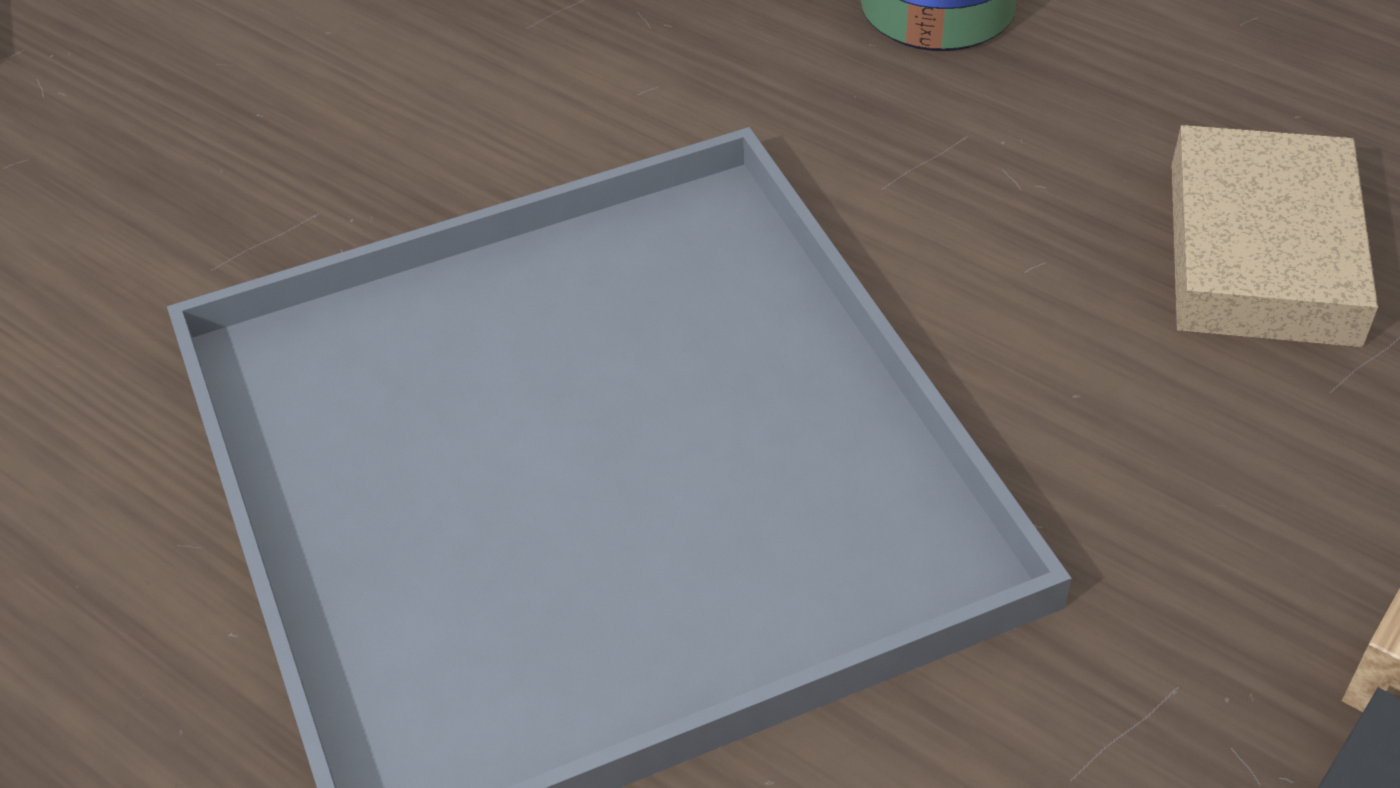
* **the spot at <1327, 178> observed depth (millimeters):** 788
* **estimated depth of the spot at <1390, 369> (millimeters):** 745
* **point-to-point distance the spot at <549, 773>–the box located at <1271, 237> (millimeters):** 407
